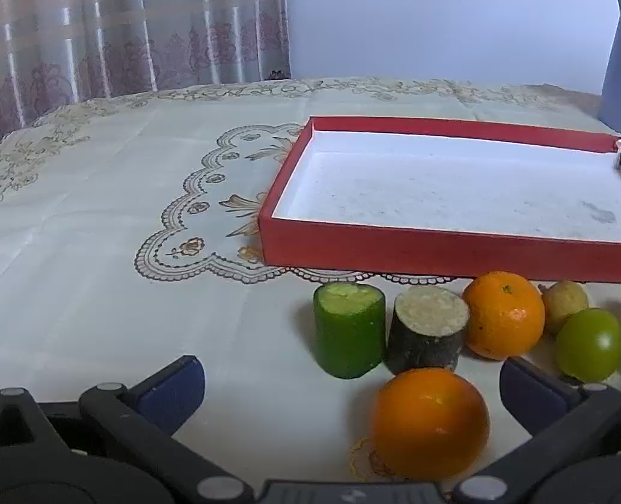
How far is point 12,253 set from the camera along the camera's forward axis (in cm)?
30.8

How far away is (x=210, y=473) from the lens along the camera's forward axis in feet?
0.216

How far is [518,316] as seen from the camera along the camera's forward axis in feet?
0.617

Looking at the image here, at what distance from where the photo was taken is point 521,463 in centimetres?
6.3

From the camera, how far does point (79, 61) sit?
2.664 feet

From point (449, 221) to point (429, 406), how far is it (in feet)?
0.609

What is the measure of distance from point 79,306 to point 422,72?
3.845 ft

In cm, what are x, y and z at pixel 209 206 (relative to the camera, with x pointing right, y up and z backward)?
(-8.0, 3.6, -34.8)

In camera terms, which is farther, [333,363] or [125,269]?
[125,269]

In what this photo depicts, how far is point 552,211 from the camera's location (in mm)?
315

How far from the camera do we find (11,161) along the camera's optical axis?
494mm

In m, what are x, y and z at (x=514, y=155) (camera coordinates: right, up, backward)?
(0.191, 0.092, -0.384)

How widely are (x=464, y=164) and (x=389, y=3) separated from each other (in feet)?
3.165

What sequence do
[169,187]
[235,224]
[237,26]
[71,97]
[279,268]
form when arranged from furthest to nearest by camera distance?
[237,26] → [71,97] → [169,187] → [235,224] → [279,268]

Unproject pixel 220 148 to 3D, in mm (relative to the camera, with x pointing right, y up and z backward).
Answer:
(-94, 108, -453)

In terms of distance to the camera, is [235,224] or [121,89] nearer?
[235,224]

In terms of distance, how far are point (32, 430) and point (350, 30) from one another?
1.345 m

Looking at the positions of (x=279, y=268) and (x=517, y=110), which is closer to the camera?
(x=279, y=268)

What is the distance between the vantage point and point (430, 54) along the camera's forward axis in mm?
1145

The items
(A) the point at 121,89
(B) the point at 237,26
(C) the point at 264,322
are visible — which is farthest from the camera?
(B) the point at 237,26

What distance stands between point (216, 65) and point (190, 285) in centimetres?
110.8

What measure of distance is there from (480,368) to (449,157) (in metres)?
0.246

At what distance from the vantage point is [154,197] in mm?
366
